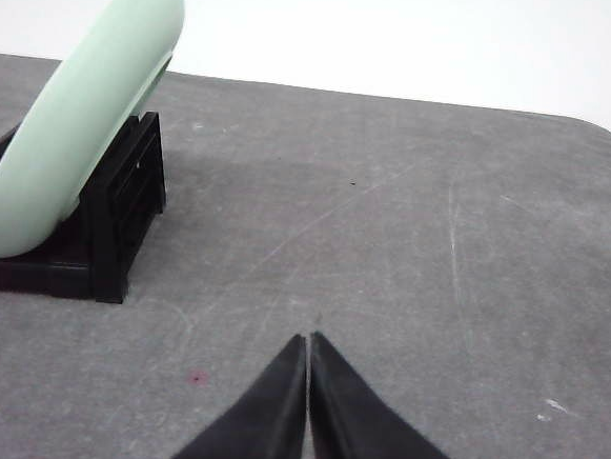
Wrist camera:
- Figure out the depth difference between point (286,232) and the closer point (111,83)
Give it in inches.
- The gap is 6.3 in.
- Can you tell how far point (151,244) is from the camera? Give it in inches.
- It's about 13.4 in away.
- Given point (394,202) and point (421,64), return the one farther from the camera.
- Point (421,64) lies farther out.
- Point (421,64) and point (110,310): distance? Give it in inches.
- It comes to 21.7 in.
- Point (110,310) is how far from the camera? Give it in inches.
- 11.2 in.
- Guess how far point (525,41) is from the lens. Give it in inches.
- 25.5 in or so.
